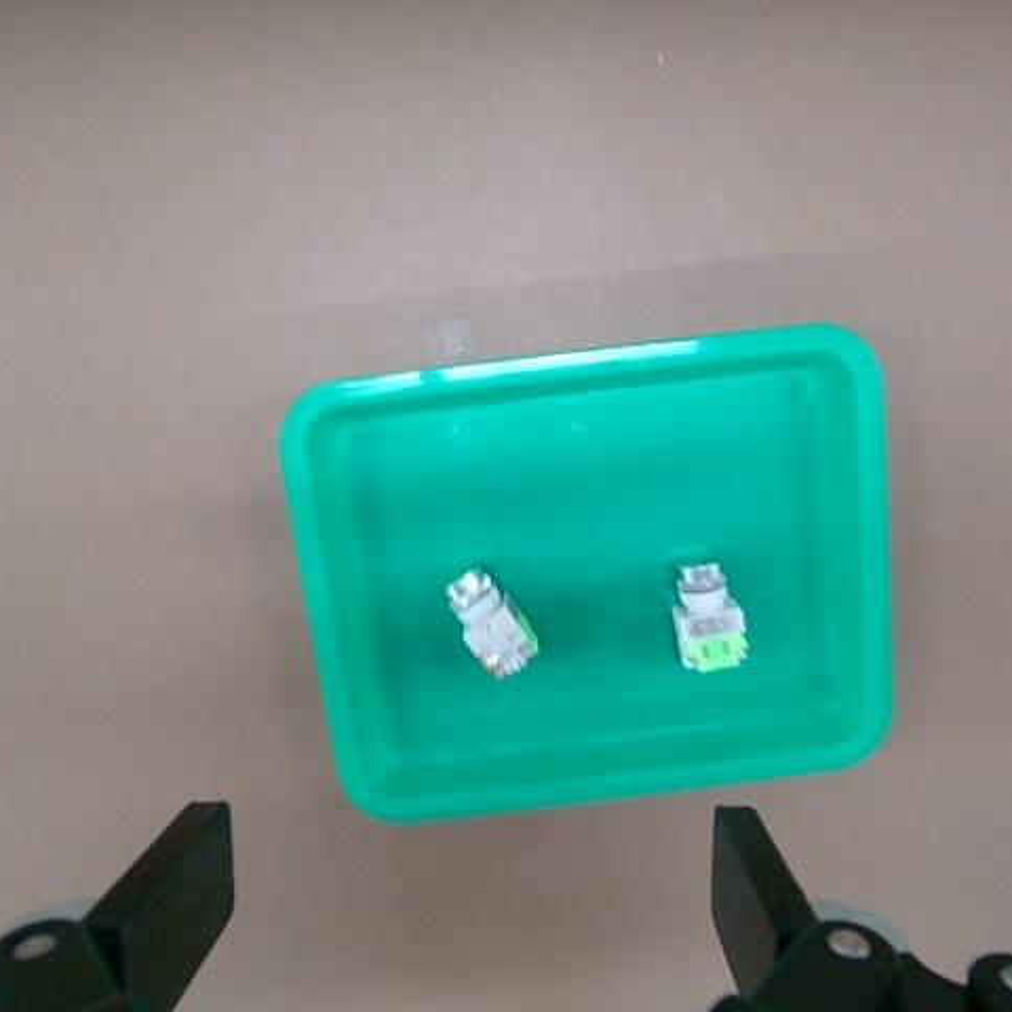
Question: Does the green tray at (585, 454) stretch wider than 700 mm? True or false?
Answer: false

